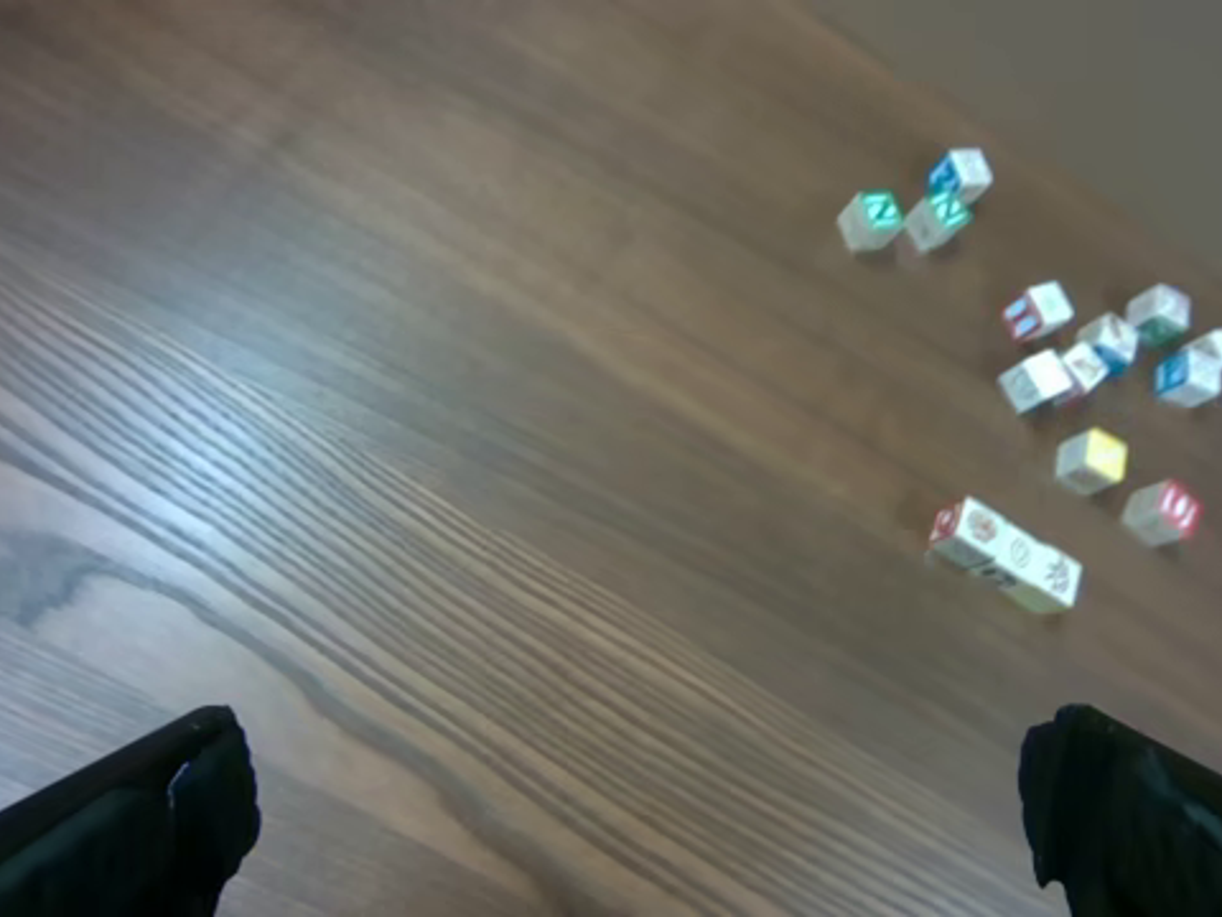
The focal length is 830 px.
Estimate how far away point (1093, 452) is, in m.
0.55
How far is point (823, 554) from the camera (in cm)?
50.2
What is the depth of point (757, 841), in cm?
43.3
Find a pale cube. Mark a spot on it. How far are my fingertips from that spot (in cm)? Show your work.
Where the fingertips would meet: pixel (641, 752), depth: about 9.5 cm
Pale cube: pixel (1093, 457), depth: about 55.2 cm
Forward = object depth - fingertip depth = 55.2 - 9.5 = 45.7 cm
Right of the fingertips: about 29.9 cm
Down from the fingertips: about -3.5 cm
Total distance = sqrt(forward^2 + right^2 + down^2) = sqrt(45.7^2 + 29.9^2 + (-3.5)^2) = 54.7 cm
